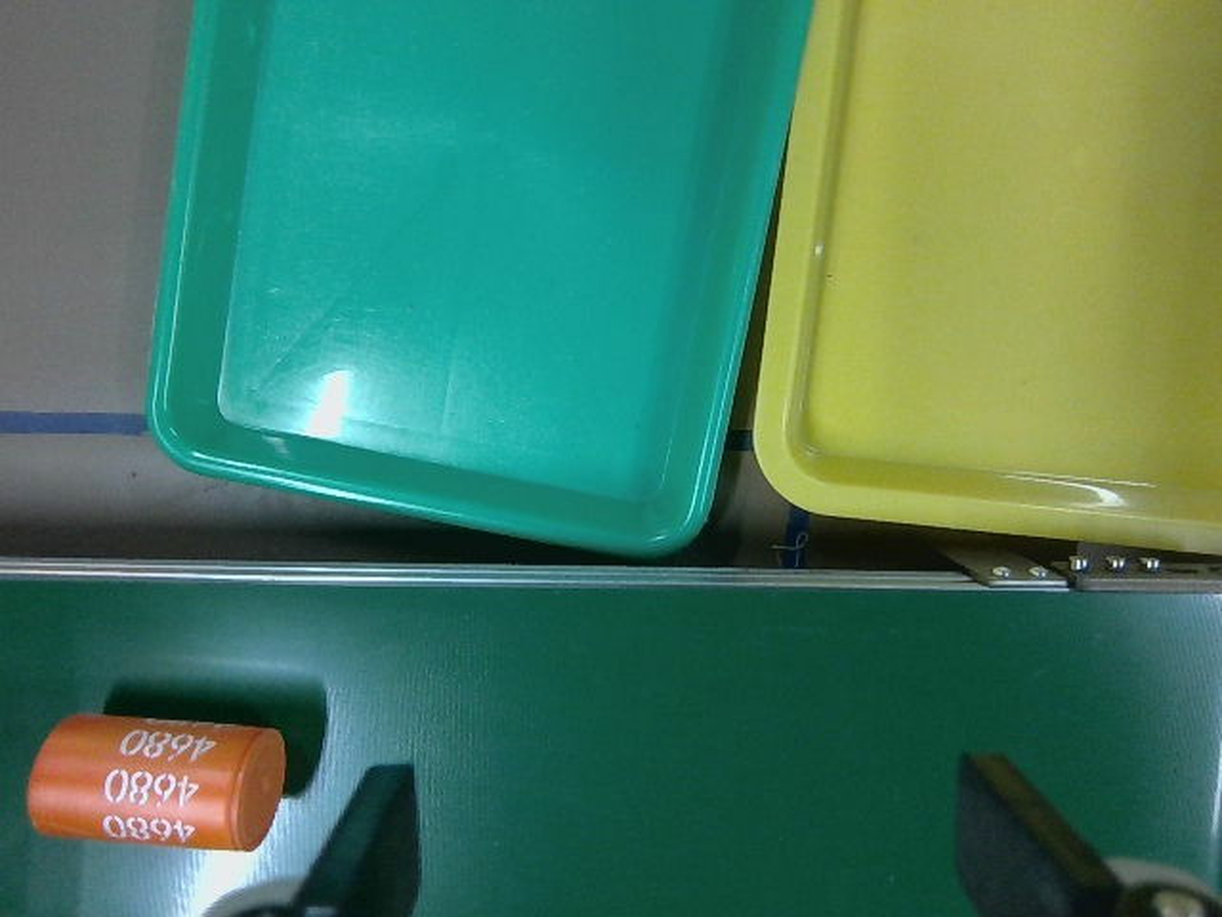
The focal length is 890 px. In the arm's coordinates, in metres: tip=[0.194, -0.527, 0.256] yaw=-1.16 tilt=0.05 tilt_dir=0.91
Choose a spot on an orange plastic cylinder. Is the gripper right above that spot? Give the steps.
Orange plastic cylinder: at (111, 778)
Going straight down, the gripper lands at: (657, 566)
Error right in the picture ≈ -0.202 m
Error up in the picture ≈ -0.067 m
Picture right, in the arm's axes = (cos(yaw), sin(yaw)) = (cos(-1.16), sin(-1.16)) = (0.399, -0.917)
Picture up, in the arm's axes = (-sin(yaw), cos(yaw)) = (0.917, 0.399)
Move = error right · picture right + error up · picture up = -0.202 · (0.399, -0.917) + (-0.067) · (0.917, 0.399) = (-0.142, 0.159) m
Target = tip + move = (0.194, -0.527) + (-0.142, 0.159) = (0.052, -0.368) m
Length of the move = √((-0.142)² + 0.159²) = 0.213 m
Lined up (within 0.02 m)? 0.213 ≥ 0.02, so no
